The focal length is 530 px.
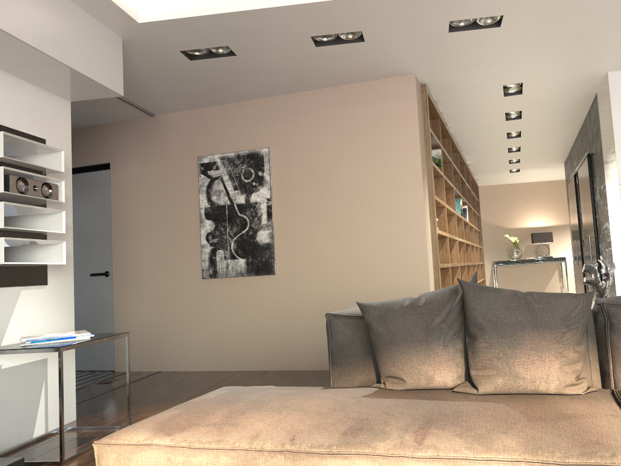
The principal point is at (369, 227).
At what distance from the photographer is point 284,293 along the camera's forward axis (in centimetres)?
480

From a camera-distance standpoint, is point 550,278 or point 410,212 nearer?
point 410,212

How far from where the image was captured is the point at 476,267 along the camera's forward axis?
30.1ft

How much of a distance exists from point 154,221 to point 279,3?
110 inches

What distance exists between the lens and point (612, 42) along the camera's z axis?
4.17 m

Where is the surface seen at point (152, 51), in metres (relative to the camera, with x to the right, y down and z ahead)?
(-1.56, -1.26, 3.84)

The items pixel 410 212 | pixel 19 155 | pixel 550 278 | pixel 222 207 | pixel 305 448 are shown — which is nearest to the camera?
pixel 305 448

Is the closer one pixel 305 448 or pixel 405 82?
pixel 305 448

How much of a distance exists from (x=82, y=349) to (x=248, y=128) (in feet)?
9.33

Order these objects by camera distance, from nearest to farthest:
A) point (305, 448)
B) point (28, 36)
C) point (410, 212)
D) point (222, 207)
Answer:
point (305, 448) < point (28, 36) < point (410, 212) < point (222, 207)

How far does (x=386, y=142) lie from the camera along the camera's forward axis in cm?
462

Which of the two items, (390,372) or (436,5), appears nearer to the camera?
(390,372)

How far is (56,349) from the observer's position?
2626 mm

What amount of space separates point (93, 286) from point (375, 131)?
3.31m

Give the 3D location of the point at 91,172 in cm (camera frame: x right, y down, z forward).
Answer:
(-288, -58, 553)

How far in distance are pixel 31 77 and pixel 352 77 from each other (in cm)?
238

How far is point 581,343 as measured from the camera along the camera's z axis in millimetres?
1800

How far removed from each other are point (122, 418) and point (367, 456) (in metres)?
2.64

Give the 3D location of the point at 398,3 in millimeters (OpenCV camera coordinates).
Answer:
(184, -1407, 3355)

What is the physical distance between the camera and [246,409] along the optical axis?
1.74 meters

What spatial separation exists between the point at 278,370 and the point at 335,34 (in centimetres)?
288

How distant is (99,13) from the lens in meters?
3.25

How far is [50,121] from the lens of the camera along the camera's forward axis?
3.40 meters
